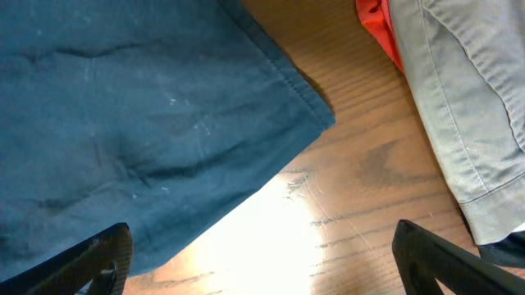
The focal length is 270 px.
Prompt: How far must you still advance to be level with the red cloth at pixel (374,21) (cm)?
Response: 14.5 centimeters

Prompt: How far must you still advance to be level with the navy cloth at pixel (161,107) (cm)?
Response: 14.3 centimeters

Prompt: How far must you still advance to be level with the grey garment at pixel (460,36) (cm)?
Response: 12.6 centimeters

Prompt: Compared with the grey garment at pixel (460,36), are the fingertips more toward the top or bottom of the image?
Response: bottom

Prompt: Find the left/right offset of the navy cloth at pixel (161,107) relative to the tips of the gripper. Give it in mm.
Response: left 84 millimeters

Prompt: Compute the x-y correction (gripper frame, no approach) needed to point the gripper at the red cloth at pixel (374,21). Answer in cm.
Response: right 8.4 centimeters, up 7.4 centimeters

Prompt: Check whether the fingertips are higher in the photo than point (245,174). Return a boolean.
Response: false

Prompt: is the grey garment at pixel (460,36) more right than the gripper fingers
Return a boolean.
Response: true

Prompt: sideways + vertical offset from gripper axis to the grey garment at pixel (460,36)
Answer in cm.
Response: right 13.8 centimeters, up 6.5 centimeters

